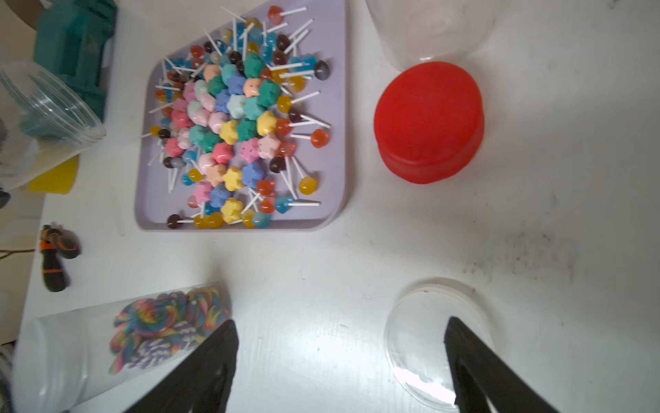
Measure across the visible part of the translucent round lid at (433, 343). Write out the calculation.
Real size ≈ 7.1 cm
Edge pixels: (408, 391), (461, 292)
Apparent size = sqrt((461 - 408)^2 + (391 - 292)^2) = 112 px
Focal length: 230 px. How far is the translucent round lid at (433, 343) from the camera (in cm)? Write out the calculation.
Distance from the camera = focal length * real size / apparent size = 230 * 7.1 / 112 = 14.6 cm
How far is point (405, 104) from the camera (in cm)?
14.6
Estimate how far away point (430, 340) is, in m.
0.153
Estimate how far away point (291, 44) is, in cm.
22.3
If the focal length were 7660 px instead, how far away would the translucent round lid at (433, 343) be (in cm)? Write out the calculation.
Distance from the camera = focal length * real size / apparent size = 7660 * 7.1 / 112 = 485.6 cm
